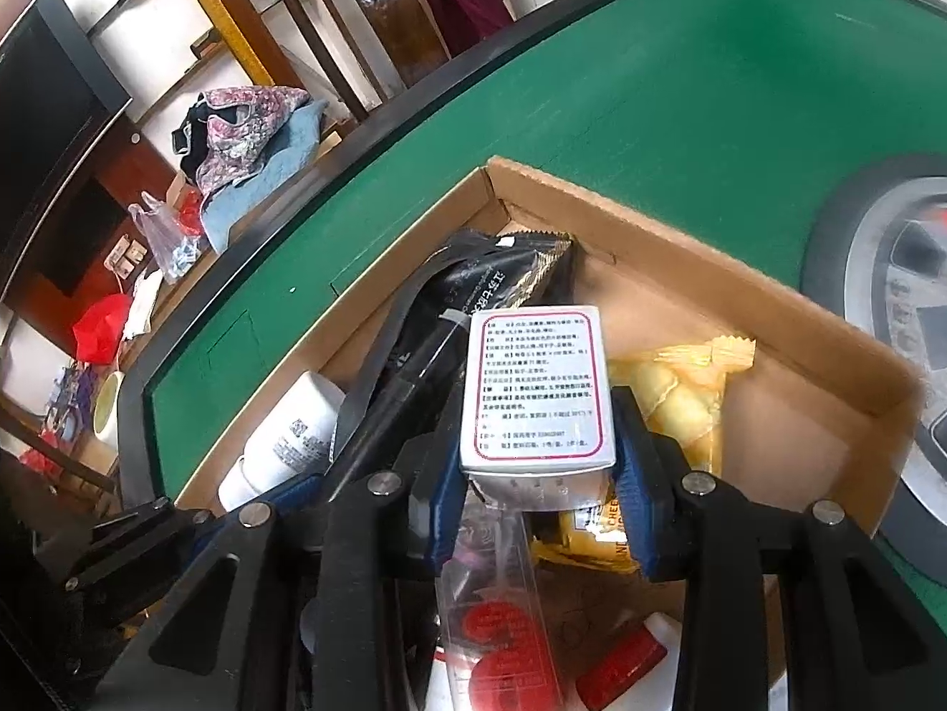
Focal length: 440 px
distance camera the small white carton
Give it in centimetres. 9.8 cm
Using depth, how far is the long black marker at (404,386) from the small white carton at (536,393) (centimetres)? 5.4 cm
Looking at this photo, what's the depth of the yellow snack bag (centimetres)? 12.1 cm
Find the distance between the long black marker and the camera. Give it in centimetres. 13.2 cm
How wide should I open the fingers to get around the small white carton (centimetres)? 3.3 cm
